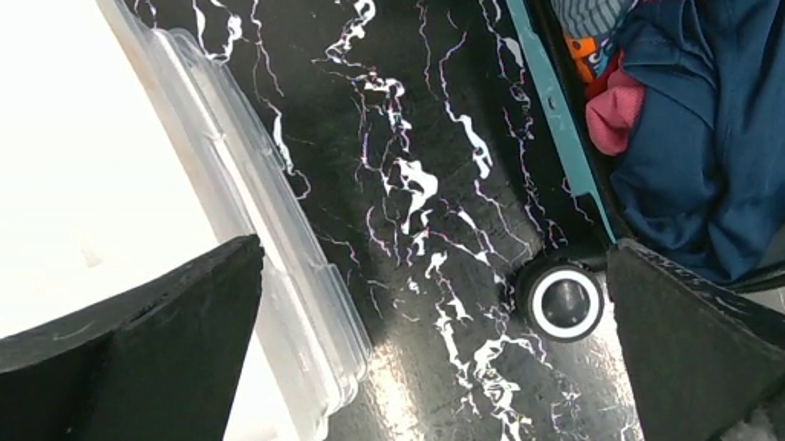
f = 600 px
Taking the navy clothes located at (775, 34) as reference, the luggage wheel located at (566, 300) appears on the left side in the photo.
The answer for where the navy clothes located at (775, 34) is vertically in the image relative to the luggage wheel located at (566, 300) is up.
